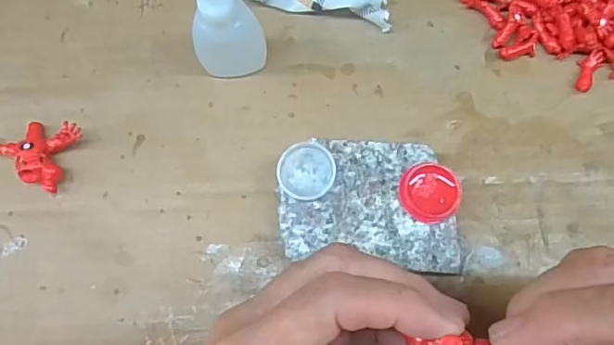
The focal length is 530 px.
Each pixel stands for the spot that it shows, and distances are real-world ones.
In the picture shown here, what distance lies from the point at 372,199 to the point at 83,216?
146mm

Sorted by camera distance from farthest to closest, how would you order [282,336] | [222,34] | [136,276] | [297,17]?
[297,17] > [136,276] > [222,34] > [282,336]

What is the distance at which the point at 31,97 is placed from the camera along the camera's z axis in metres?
0.286

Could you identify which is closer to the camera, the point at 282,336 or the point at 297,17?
the point at 282,336

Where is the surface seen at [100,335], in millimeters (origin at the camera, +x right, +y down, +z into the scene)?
(-100, 79, 258)

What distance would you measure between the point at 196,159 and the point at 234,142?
0.85 inches

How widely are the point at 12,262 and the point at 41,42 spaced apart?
120 mm

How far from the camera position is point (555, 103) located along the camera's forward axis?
0.278 m

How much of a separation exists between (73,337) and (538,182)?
0.793 feet

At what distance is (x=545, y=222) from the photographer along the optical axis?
0.866 feet

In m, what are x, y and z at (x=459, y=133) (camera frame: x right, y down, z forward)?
(0.078, -0.020, 0.275)

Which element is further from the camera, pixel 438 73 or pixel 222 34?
pixel 438 73

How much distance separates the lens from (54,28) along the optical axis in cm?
29.7

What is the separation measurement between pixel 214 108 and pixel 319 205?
8.0 cm

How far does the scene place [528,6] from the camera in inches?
11.15

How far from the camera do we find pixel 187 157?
0.276 metres

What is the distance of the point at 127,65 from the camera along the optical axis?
28.9cm

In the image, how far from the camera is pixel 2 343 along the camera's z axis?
258 millimetres

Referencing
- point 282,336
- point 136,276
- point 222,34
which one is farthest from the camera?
point 136,276

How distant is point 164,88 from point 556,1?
0.210m

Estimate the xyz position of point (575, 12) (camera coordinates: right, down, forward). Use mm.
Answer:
(141, -84, 280)

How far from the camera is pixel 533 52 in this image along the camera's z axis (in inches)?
11.19

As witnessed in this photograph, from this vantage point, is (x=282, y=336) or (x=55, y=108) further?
(x=55, y=108)
